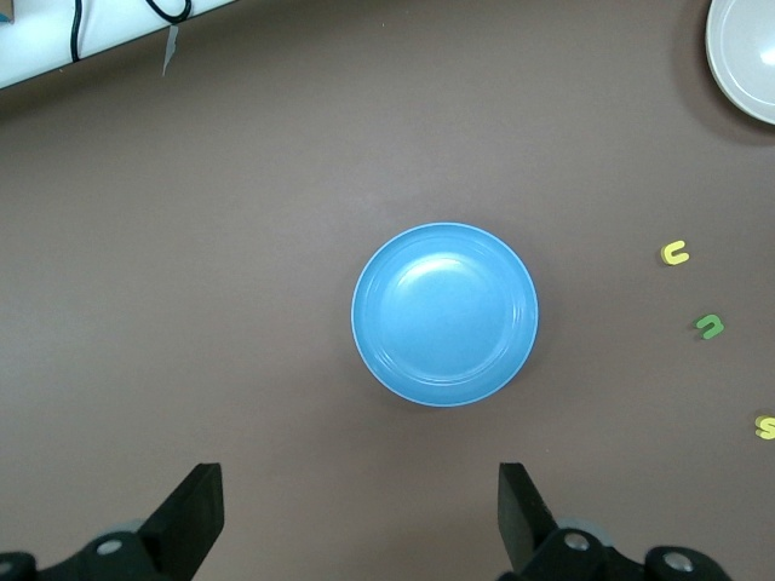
The estimated width of the plate seen at [445, 301] is 19.8 centimetres.
